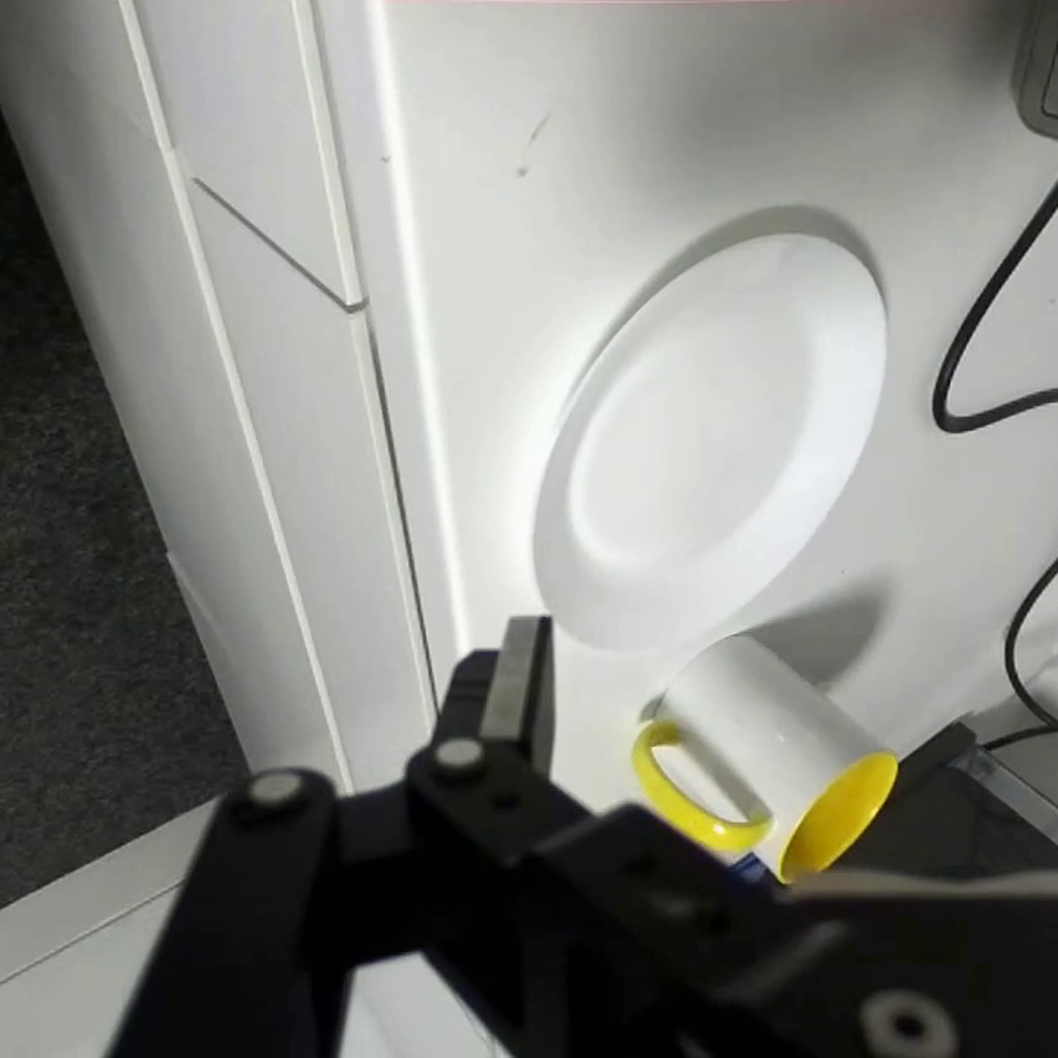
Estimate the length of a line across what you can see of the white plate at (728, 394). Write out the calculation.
True span ~ 19.1 cm
Edges: (573, 634), (843, 248)
Span in pixels = sqrt((843 - 573)**2 + (634 - 248)**2) = 471 px
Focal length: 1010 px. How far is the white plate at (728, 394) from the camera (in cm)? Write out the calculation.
Distance = focal length * true span / span in pixels = 1010 * 19.1 / 471 = 41.0 cm
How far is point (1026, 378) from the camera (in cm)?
57.8
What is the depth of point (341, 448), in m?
0.43
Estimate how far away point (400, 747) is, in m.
0.58
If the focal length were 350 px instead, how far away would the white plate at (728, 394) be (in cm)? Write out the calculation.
Distance = focal length * true span / span in pixels = 350 * 19.1 / 471 = 14.2 cm
